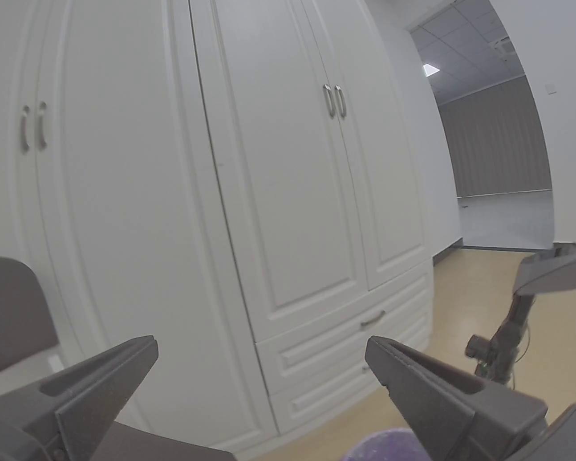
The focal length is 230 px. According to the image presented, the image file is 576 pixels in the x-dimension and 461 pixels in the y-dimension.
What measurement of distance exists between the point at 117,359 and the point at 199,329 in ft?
1.564

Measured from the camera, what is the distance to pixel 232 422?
513mm

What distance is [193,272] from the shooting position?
47.4 centimetres

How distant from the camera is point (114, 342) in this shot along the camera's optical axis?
38.8cm

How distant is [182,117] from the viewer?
17.87 inches

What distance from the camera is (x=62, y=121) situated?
1.063 feet

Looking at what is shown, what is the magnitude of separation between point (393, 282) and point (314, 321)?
13.56 inches

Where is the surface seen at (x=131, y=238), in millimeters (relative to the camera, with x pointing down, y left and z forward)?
(18, 321, 411)

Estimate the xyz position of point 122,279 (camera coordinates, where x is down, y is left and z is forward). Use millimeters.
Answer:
(103, 342, 401)

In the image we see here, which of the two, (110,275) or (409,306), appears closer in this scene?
(110,275)

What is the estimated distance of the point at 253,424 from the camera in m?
0.543

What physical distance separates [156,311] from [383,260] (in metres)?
0.690

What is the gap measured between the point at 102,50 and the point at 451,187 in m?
2.762

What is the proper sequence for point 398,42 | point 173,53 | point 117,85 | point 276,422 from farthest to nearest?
point 398,42 > point 276,422 > point 173,53 > point 117,85

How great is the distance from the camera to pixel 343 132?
2.202ft

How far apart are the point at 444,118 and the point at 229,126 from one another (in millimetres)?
7226

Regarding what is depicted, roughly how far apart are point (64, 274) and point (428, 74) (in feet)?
19.241

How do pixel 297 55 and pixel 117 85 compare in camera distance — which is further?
pixel 297 55

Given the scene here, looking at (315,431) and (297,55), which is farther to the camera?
(315,431)

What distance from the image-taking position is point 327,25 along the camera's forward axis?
65.4cm

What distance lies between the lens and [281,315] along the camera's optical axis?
57.7cm

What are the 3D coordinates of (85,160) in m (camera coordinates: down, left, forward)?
(-0.147, 0.417, 0.358)

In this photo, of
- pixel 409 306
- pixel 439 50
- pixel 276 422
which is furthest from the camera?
pixel 439 50
